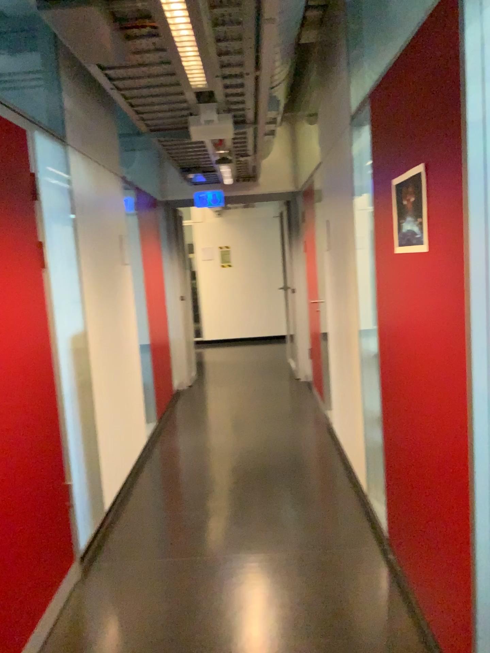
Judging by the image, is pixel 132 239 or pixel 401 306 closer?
pixel 401 306

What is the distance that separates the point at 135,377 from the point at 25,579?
2.32m

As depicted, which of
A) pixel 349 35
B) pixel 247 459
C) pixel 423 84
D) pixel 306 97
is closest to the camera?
pixel 423 84

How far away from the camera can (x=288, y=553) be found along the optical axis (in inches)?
107

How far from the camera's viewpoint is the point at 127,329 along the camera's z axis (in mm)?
4324

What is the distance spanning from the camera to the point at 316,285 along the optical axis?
448 centimetres

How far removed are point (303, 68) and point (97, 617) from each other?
3143 millimetres

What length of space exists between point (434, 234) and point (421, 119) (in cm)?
36

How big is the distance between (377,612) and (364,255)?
1663 millimetres

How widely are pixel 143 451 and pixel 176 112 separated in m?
2.62

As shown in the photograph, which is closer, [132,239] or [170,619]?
[170,619]

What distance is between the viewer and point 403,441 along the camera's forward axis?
2090 mm

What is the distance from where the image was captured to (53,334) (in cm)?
262

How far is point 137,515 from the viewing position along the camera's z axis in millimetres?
3232

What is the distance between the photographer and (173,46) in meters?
1.97

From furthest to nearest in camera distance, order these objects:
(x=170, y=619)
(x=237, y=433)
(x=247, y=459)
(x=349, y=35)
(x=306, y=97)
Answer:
(x=237, y=433) > (x=247, y=459) > (x=306, y=97) > (x=349, y=35) > (x=170, y=619)

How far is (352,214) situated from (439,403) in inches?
60.0

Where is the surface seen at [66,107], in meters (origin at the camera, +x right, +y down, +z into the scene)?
(-1.01, -1.21, 3.11)

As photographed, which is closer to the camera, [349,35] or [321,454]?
[349,35]

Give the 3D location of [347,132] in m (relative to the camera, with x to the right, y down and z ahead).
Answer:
(0.56, -1.02, 2.98)

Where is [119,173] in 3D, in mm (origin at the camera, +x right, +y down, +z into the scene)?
(-952, -1121, 4195)

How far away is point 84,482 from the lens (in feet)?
9.46

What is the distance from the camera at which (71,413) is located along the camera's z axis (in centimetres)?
279
